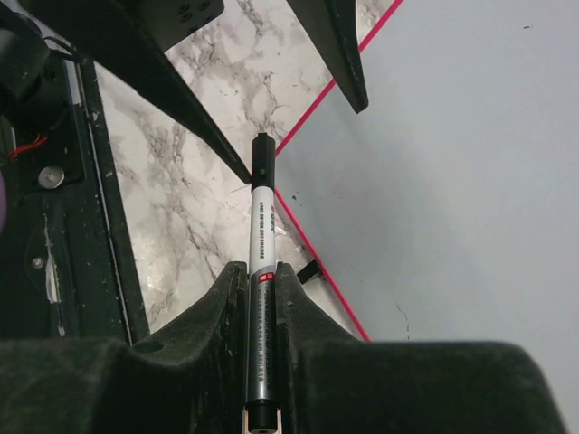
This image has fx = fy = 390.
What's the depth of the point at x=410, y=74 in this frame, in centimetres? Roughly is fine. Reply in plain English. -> The point at x=410, y=74 has a depth from the camera of 31 centimetres.
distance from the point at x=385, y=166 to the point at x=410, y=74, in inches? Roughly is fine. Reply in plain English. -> As the crow flies, the point at x=385, y=166 to the point at x=410, y=74 is 3 inches.
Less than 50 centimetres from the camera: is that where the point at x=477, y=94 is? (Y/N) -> Y
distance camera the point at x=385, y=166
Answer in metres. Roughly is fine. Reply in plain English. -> The point at x=385, y=166 has a depth from the camera of 0.33 metres.
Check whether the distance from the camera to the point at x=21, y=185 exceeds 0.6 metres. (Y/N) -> N
